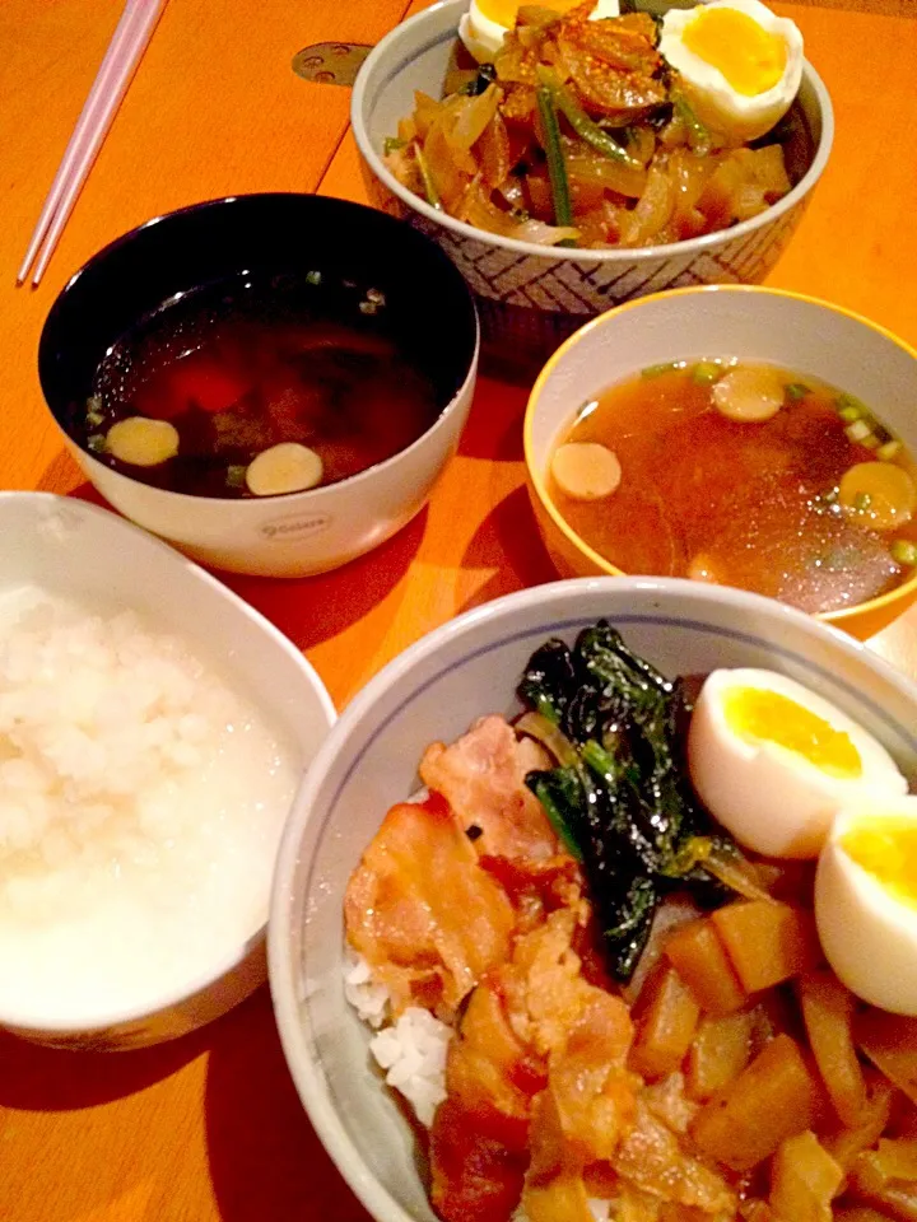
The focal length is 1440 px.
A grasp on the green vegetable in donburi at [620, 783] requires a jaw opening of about 3.4 cm.
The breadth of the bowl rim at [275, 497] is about 11.1 cm.
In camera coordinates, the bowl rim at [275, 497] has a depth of 35.4 cm.
